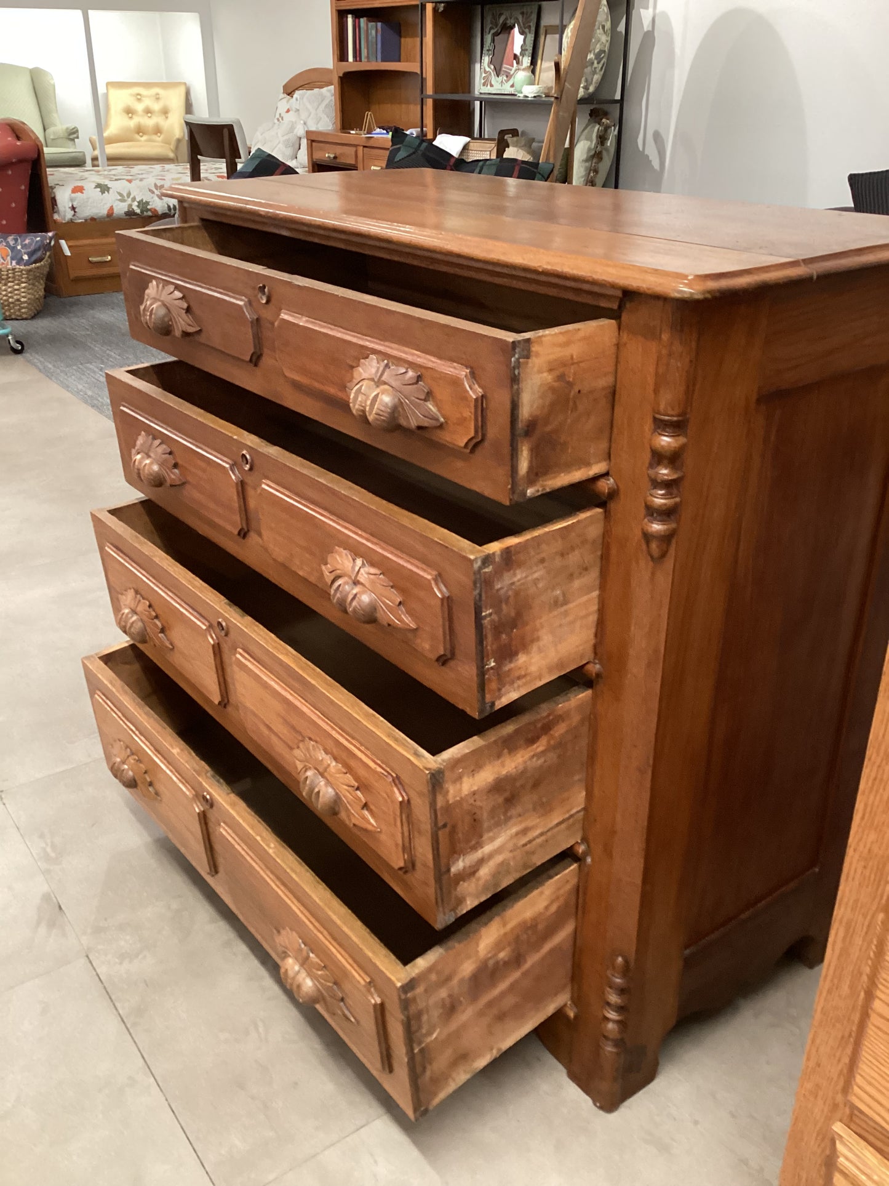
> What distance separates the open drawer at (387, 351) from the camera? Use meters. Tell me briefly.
From where the picture was taken, the open drawer at (387, 351) is about 2.13 metres away.
